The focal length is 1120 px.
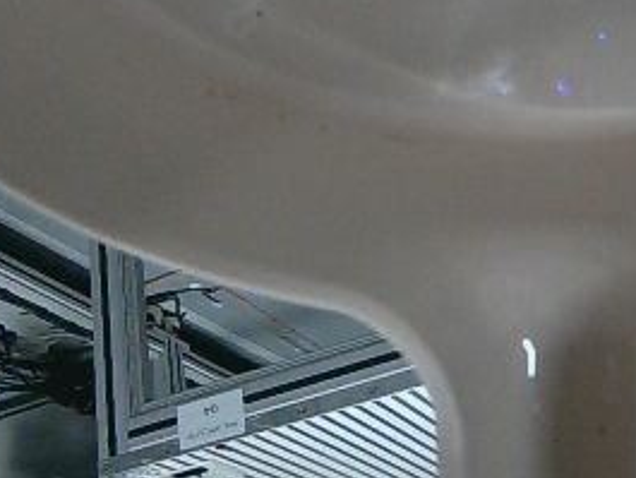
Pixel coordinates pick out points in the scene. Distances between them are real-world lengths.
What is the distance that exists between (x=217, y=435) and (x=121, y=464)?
12.1cm

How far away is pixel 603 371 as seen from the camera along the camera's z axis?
0.457 feet

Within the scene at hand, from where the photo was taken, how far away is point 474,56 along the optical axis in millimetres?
190

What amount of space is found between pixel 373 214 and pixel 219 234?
0.023 m

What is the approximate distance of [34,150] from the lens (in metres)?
0.154

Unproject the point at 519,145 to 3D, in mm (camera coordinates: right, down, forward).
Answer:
(33, -15, 179)

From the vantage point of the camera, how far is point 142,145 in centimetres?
16.2

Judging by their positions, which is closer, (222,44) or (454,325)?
(454,325)

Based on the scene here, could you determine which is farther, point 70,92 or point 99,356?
point 99,356

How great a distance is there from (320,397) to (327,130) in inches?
38.49

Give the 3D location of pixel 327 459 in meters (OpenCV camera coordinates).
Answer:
(0.011, 0.253, 1.278)

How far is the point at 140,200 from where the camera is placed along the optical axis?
0.505 ft

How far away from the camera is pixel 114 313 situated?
1.312m

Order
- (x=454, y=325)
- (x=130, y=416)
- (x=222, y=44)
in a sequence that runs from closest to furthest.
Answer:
(x=454, y=325) → (x=222, y=44) → (x=130, y=416)

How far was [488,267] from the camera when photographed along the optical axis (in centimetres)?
15.2

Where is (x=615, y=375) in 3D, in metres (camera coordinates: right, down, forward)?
(0.038, 0.017, 0.139)

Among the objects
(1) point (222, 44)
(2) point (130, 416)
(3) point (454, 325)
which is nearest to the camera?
(3) point (454, 325)

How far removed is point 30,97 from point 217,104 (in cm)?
2.9

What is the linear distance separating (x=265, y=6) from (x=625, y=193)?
0.227 feet

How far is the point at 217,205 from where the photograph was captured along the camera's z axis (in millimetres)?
158

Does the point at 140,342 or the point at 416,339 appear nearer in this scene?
the point at 416,339

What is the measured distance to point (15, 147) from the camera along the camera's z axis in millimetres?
153

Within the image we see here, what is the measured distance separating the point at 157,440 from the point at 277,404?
14.6cm
